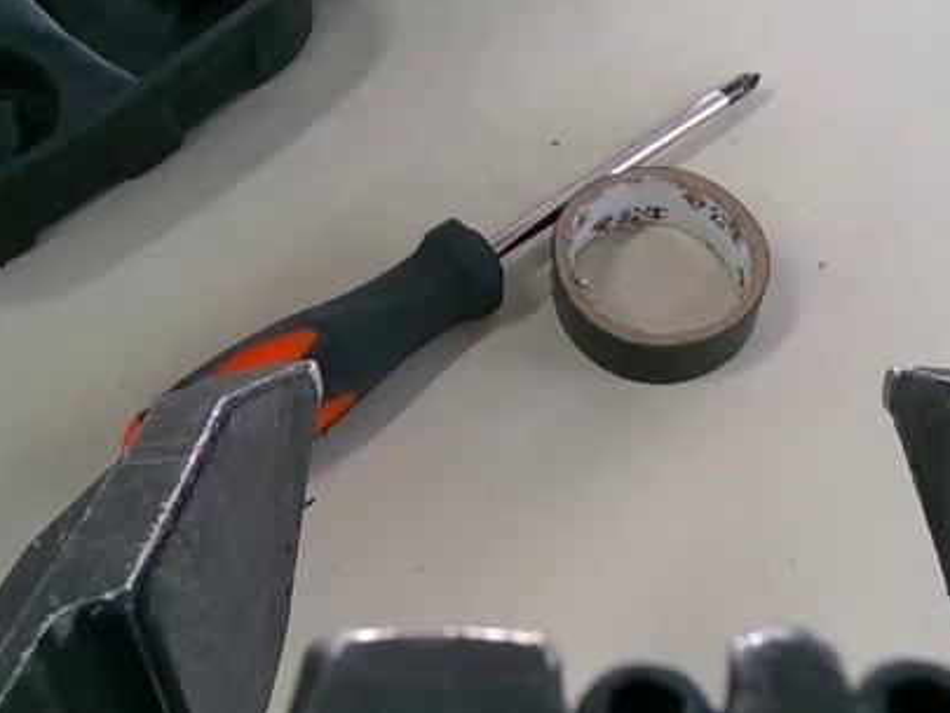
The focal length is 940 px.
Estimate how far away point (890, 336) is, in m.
0.224
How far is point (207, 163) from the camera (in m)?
0.245
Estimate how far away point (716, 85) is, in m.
0.262
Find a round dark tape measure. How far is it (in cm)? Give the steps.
Position in the image: (646, 195)
Edge pixels: (554, 275), (768, 275)
Span in the image = 768 − 554 = 214 px
Physical span ≈ 4.9 cm
Depth = focal length × physical span ÷ span in the image = 940 × 4.9 ÷ 214 = 21.5 cm
